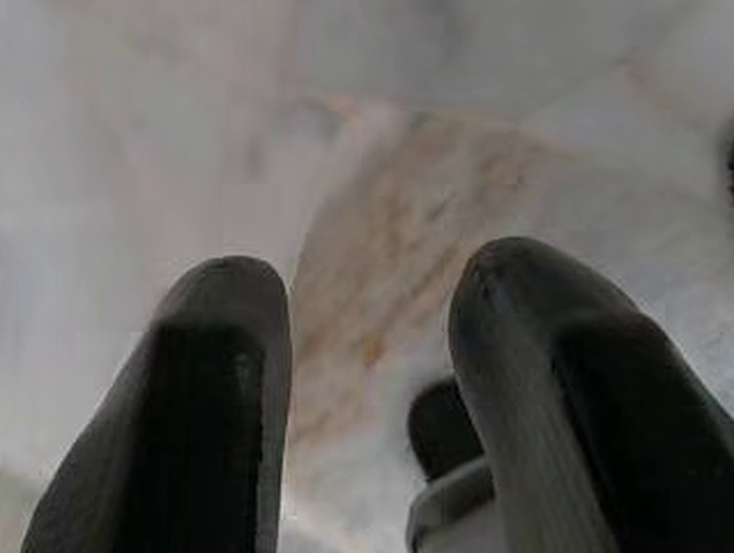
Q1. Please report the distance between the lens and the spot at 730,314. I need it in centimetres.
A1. Around 65.4 cm

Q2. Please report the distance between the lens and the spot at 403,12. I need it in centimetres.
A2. Around 65.8 cm

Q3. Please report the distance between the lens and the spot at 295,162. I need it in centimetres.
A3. Around 66.7 cm

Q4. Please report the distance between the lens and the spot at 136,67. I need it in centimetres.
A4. Around 67.0 cm

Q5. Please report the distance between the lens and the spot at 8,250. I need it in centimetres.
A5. Around 68.3 cm

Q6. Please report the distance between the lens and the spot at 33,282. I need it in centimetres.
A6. Around 68.3 cm

